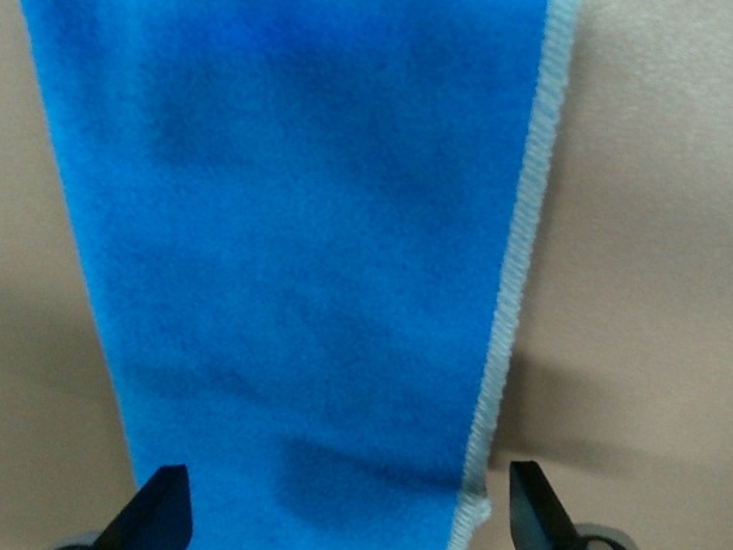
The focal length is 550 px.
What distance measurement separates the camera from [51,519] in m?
0.216

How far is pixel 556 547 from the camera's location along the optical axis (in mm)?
110

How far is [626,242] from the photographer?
0.131 metres

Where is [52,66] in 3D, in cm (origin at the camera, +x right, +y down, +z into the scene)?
(-7.9, -5.3, 14.0)

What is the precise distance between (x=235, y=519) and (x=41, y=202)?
4.55 inches

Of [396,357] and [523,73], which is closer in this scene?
[523,73]

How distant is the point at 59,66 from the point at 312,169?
6.9 cm

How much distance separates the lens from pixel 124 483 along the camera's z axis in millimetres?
200

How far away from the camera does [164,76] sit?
0.136 meters

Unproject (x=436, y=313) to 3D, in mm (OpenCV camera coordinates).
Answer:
(19, 10, 145)

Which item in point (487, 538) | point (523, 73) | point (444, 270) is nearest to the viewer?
point (523, 73)

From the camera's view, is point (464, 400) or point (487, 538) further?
point (487, 538)

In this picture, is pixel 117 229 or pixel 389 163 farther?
pixel 117 229

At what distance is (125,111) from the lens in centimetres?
14.1

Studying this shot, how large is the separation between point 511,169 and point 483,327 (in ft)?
0.139

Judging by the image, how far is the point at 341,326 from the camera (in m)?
0.152

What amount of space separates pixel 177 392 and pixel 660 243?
5.66 inches

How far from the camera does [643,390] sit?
144 millimetres

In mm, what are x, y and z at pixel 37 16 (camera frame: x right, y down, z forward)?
(-81, -64, 136)

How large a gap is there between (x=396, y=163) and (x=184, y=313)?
0.077 meters

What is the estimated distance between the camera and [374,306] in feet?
0.487

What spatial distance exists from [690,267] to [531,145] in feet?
0.165

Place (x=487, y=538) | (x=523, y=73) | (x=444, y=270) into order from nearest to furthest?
(x=523, y=73) → (x=444, y=270) → (x=487, y=538)
